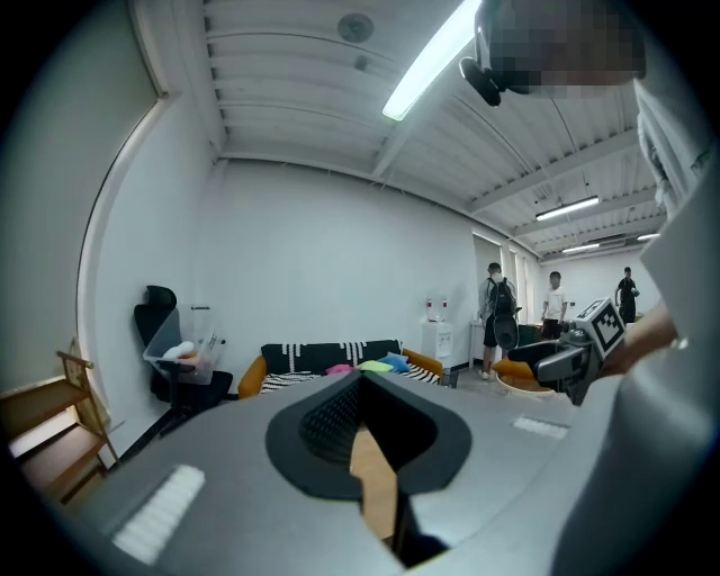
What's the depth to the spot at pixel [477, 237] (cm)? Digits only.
287
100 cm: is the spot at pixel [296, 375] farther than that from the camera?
Yes.
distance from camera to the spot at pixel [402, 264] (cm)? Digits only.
215
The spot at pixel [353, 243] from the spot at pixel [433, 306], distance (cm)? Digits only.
128
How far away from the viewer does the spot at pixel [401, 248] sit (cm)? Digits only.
217
